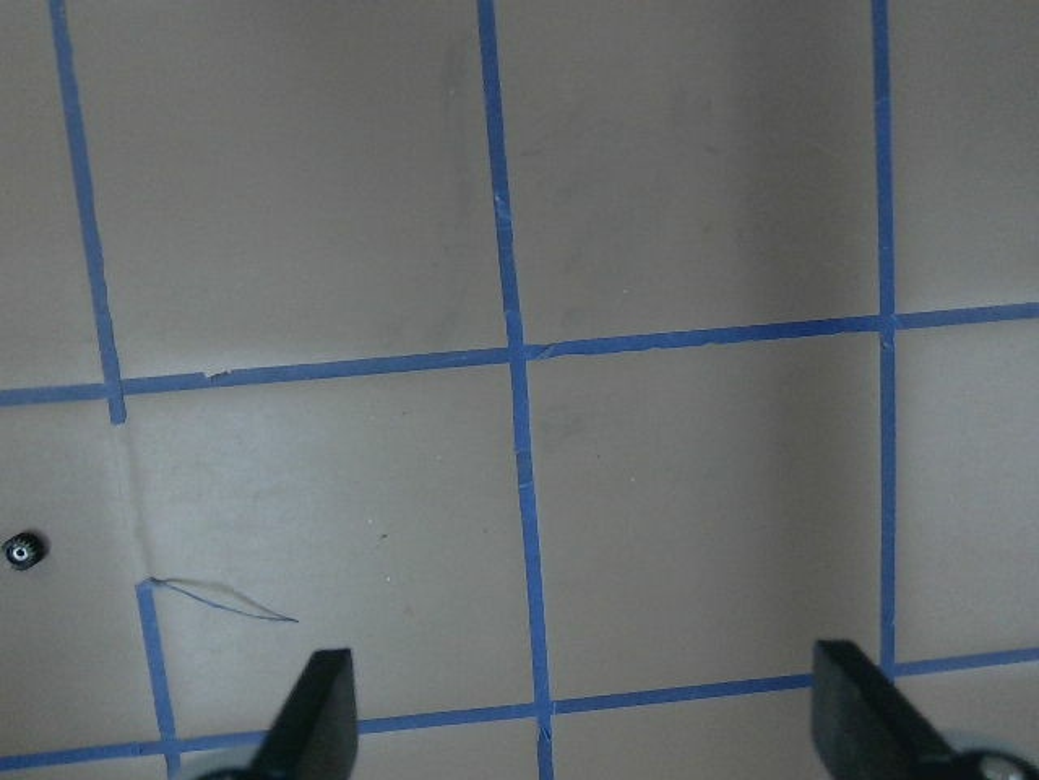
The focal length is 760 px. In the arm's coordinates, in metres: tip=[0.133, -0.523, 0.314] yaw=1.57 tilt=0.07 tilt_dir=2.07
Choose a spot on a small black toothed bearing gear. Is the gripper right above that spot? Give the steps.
Small black toothed bearing gear: at (23, 551)
Going straight down, the gripper lands at: (512, 442)
Offset right in the picture: about -0.305 m
Offset up in the picture: about -0.058 m
Picture right, in the arm's axes = (cos(yaw), sin(yaw)) = (cos(1.57), sin(1.57)) = (0.001, 1.000)
Picture up, in the arm's axes = (-sin(yaw), cos(yaw)) = (-1.000, 0.001)
Move = offset right * picture right + offset up * picture up = -0.305 * (0.001, 1.000) + (-0.058) * (-1.000, 0.001) = (0.058, -0.305) m
Target = tip + move = (0.133, -0.523) + (0.058, -0.305) = (0.191, -0.828) m
Distance to move = sqrt(0.058^2 + (-0.305)^2) = 0.310 m
Lined up (within 0.02 m)? 0.310 >= 0.02, so no
